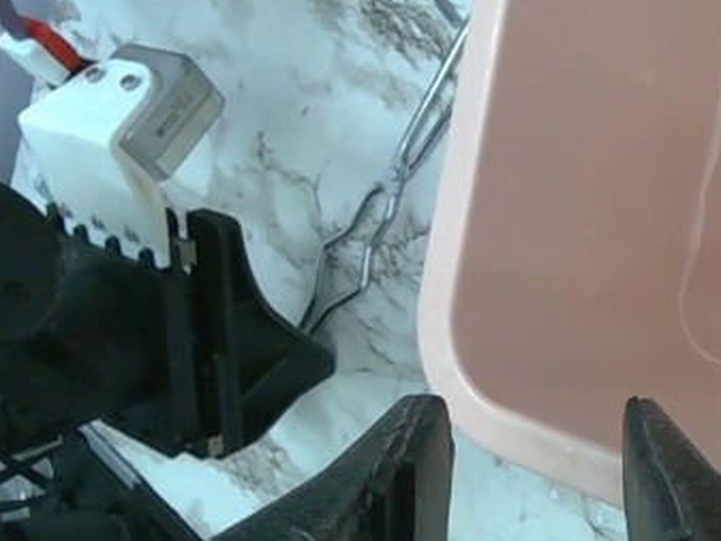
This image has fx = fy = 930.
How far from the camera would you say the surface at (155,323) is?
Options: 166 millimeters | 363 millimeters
363 millimeters
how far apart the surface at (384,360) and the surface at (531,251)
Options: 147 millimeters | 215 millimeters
215 millimeters
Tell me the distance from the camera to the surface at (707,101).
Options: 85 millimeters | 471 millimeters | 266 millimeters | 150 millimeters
266 millimeters
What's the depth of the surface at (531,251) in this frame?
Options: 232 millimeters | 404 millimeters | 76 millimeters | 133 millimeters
232 millimeters
